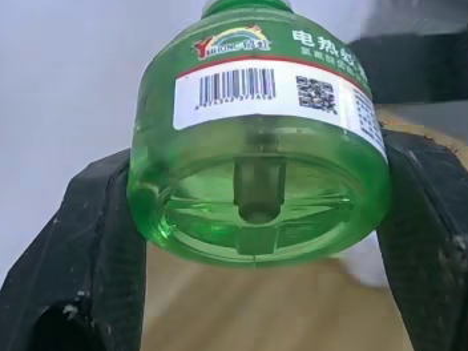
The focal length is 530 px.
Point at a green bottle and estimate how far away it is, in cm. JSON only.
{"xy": [259, 170], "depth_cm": 7.8}
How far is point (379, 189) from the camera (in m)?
0.08
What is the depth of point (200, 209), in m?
0.09
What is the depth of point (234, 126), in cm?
7.5
